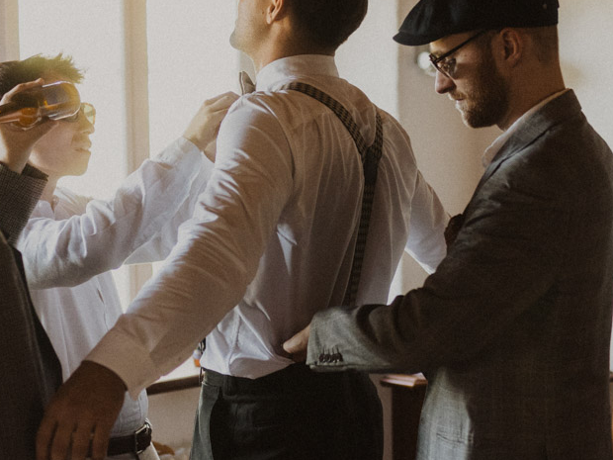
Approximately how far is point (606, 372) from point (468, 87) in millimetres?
520

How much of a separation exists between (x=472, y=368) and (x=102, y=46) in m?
2.20

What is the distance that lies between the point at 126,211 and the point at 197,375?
1.56 metres

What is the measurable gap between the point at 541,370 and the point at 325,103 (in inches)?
21.3

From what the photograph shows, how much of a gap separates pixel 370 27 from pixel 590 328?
7.58ft

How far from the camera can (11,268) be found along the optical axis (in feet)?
5.38

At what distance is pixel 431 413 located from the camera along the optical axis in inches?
82.7

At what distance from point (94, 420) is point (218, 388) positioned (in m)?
0.46

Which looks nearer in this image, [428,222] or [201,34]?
[428,222]

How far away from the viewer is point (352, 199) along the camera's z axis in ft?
7.01

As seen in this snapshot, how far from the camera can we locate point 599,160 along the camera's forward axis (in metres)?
2.05

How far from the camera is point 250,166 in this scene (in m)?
1.95

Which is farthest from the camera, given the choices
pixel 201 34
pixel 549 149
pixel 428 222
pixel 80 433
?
pixel 201 34

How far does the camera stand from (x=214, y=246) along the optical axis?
1.87 m

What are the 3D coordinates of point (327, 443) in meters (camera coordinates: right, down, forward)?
(0.03, 0.34, 2.11)

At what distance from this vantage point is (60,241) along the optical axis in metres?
2.27

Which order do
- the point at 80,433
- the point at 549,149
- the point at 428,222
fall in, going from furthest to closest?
the point at 428,222, the point at 549,149, the point at 80,433

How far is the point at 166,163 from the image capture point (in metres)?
2.31

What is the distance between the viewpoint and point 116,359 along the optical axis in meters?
1.74

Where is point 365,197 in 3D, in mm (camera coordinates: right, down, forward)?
(96, -53, 2152)

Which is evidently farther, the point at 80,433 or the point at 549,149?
the point at 549,149

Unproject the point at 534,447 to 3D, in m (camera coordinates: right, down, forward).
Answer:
(0.35, 0.33, 2.01)
